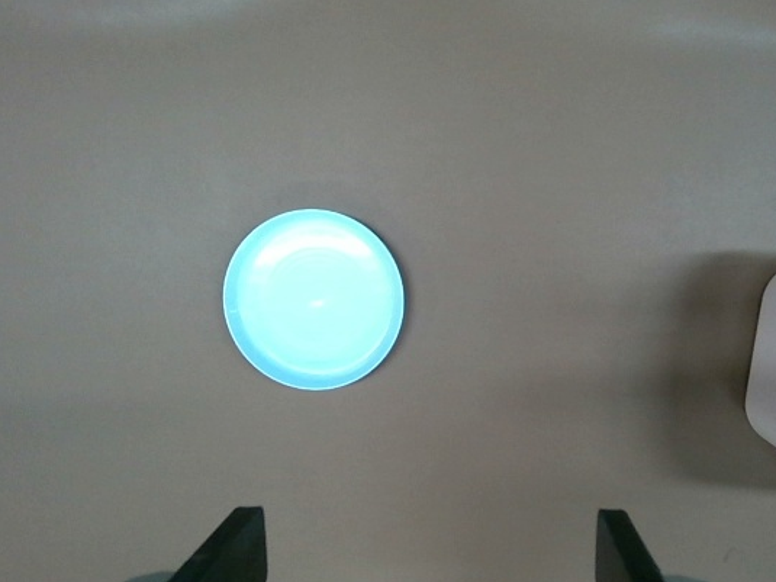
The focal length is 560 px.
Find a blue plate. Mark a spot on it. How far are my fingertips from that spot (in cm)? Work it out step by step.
Where the fingertips would meet: pixel (430, 541), depth ≈ 16.4 cm
Blue plate: pixel (314, 286), depth ≈ 58.8 cm
Forward = object depth - fingertip depth = 58.8 - 16.4 = 42.4 cm
Right of the fingertips ≈ -14.8 cm
Down from the fingertips ≈ -10.6 cm
Distance = √(forward² + right² + down²) = √(42.4² + (-14.8)² + (-10.6)²) = 46.1 cm
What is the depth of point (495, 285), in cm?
59.3
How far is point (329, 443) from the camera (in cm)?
61.2
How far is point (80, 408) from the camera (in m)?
0.606
